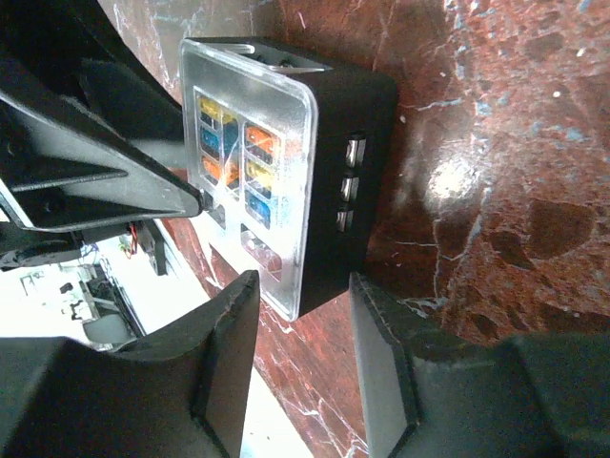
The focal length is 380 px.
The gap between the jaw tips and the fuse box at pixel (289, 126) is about 0.065 metres.
